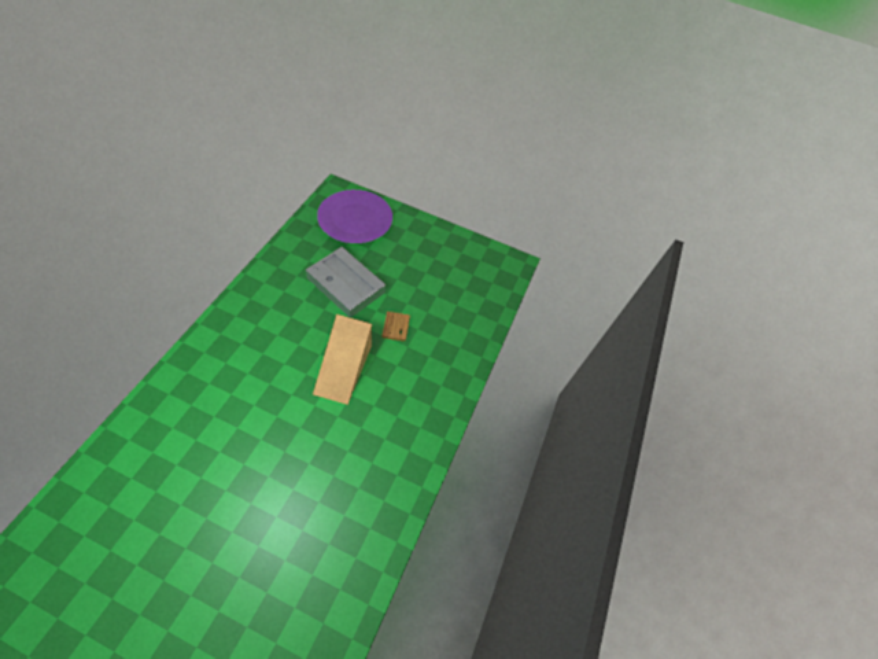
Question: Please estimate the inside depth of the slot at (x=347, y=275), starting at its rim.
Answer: Approximately 0.9 cm

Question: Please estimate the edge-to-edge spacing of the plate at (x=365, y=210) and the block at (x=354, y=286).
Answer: Approximately 3.4 cm

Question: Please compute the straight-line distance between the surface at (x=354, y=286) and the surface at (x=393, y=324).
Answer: Approximately 13.5 cm

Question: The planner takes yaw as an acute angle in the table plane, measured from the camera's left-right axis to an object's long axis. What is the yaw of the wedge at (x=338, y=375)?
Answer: Approximately 75°

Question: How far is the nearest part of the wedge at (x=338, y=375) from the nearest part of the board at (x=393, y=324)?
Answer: Approximately 3.2 cm

